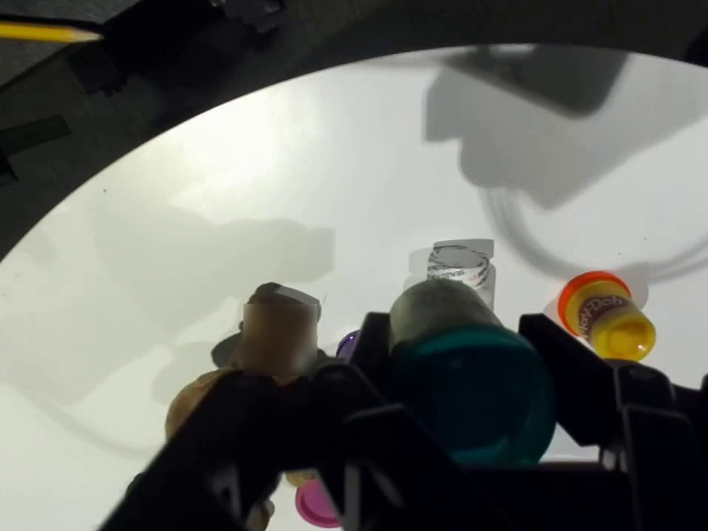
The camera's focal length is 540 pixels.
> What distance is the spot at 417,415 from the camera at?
Around 14.4 cm.
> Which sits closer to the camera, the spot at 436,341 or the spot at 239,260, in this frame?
The spot at 436,341 is closer.
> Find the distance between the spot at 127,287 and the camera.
The depth is 39.3 cm.
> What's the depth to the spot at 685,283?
39.3 cm.
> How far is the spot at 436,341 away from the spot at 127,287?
Close to 31.1 cm.
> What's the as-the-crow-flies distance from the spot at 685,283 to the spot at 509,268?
13.1 cm or so.
